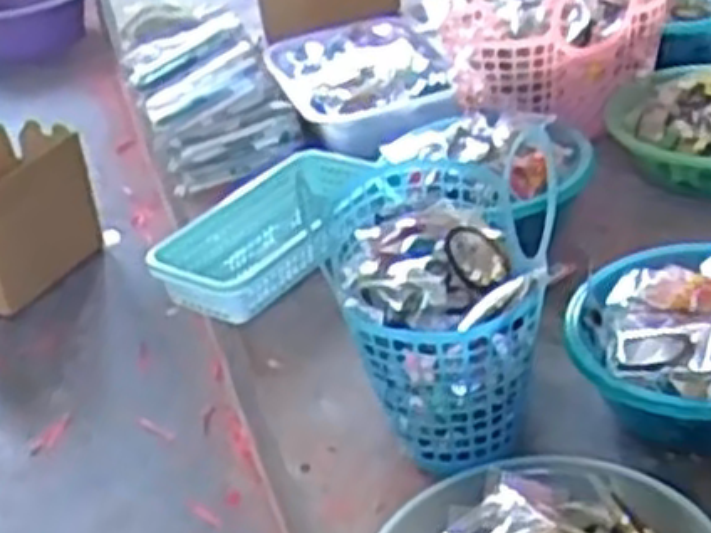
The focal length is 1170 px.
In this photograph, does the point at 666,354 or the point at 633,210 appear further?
the point at 633,210

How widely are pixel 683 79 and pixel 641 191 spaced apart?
13.7 cm

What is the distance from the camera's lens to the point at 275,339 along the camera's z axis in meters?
1.173

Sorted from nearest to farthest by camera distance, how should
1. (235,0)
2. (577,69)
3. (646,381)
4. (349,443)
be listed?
1. (646,381)
2. (349,443)
3. (577,69)
4. (235,0)

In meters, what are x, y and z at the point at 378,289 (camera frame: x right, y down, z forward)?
(0.018, 0.018, 0.905)

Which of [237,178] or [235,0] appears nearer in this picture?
[237,178]

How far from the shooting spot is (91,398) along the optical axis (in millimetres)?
1421

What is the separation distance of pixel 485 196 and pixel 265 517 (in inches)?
15.91

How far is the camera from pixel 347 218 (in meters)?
1.121

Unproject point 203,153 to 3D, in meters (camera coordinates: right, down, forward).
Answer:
(-0.185, -0.138, 1.454)

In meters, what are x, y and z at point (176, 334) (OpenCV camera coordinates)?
(-0.223, 0.086, 1.481)

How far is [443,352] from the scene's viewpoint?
0.842 m

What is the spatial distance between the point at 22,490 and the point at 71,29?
57.35 inches

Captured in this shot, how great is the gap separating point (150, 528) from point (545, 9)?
760mm

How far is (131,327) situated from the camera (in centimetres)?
153.3

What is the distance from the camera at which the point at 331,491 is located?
95.5 cm

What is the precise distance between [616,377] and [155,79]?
2.891ft

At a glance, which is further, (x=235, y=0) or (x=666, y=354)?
(x=235, y=0)

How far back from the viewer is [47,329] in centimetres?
155.6

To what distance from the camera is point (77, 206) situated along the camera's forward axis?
66.39 inches

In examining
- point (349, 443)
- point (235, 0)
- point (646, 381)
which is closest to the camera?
point (646, 381)

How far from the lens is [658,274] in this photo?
3.261 ft

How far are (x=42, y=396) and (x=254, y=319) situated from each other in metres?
0.394
